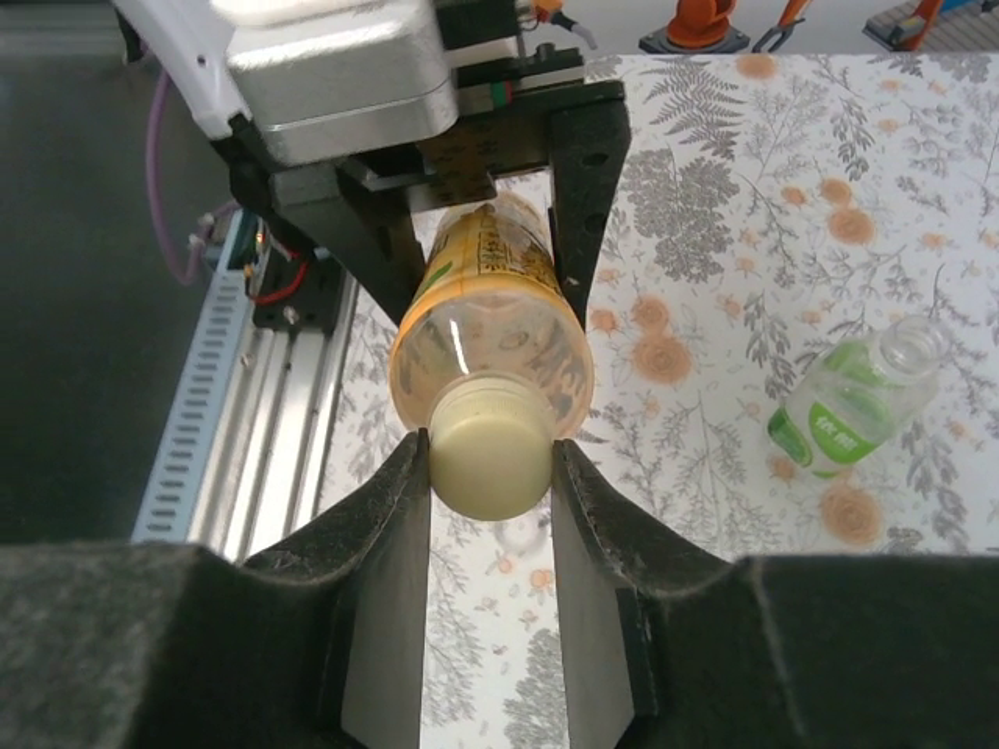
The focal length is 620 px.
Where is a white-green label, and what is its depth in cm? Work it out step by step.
Pixel: (839, 428)
Edge pixels: (808, 419), (863, 458)
Size in the image = √((863 − 808)² + (458 − 419)²) = 67 px
Real size ≈ 3.9 cm
Depth = focal length × real size ÷ size in the image = 620 × 3.9 ÷ 67 = 36.1 cm
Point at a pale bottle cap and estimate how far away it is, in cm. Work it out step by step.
Pixel: (489, 456)
Edge pixels: (490, 373), (490, 520)
Size in the image = 520 − 373 = 147 px
Real size ≈ 3.5 cm
Depth = focal length × real size ÷ size in the image = 620 × 3.5 ÷ 147 = 14.8 cm
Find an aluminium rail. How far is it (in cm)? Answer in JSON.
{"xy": [234, 408], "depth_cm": 48.8}
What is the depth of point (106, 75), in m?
0.679
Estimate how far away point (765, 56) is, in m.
0.644
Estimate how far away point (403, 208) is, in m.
0.235
